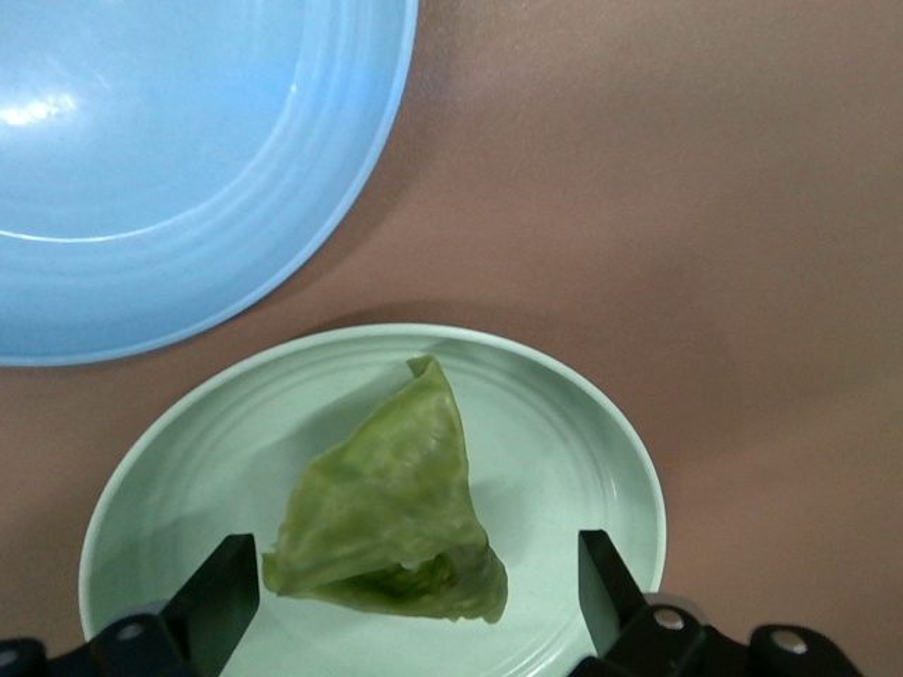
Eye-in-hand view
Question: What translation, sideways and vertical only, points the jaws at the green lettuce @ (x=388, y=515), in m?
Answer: Left: 0.007 m; up: 0.016 m.

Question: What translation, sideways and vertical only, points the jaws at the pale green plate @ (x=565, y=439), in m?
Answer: Right: 0.050 m; up: 0.021 m.

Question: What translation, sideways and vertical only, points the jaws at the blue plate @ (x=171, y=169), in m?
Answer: Left: 0.069 m; up: 0.108 m.

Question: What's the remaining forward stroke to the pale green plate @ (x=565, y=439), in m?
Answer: 0.032 m.

